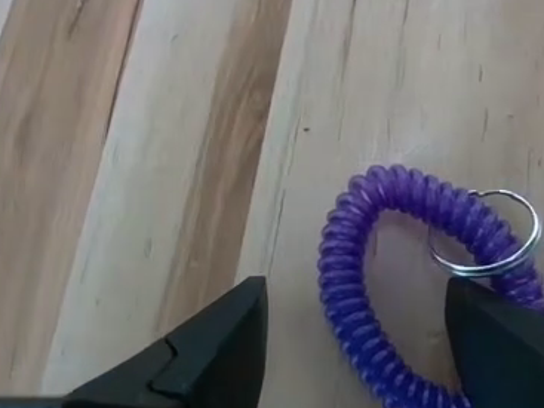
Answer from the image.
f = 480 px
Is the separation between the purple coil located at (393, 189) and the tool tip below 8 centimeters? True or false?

true

